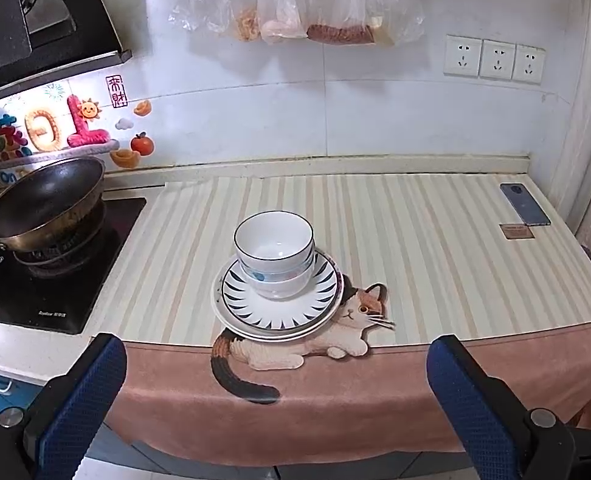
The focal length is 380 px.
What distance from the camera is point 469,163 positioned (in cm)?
86.3

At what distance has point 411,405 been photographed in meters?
0.48

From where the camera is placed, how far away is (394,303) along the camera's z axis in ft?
1.95

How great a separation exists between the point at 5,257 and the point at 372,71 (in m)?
0.96

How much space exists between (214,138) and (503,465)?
0.86 meters

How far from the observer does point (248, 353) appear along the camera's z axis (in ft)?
1.76

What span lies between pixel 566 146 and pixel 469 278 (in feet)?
1.53

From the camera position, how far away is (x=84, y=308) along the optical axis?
0.60m

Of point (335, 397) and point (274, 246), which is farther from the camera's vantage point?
point (274, 246)

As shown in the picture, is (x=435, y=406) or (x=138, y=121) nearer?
(x=435, y=406)

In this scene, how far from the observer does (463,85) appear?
2.417ft

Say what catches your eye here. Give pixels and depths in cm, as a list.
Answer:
- counter (430, 244): 69.3 cm
- striped mat (400, 214): 76.7 cm

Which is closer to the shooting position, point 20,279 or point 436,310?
point 436,310

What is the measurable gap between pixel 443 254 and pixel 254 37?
0.54m

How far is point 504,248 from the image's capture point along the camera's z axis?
0.67 meters

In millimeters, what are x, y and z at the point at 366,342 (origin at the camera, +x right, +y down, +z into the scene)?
(107, 154, 541)

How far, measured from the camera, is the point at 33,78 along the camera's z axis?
60.7cm

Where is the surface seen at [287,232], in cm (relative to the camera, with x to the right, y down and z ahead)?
(-1.3, -1.2, 57.7)
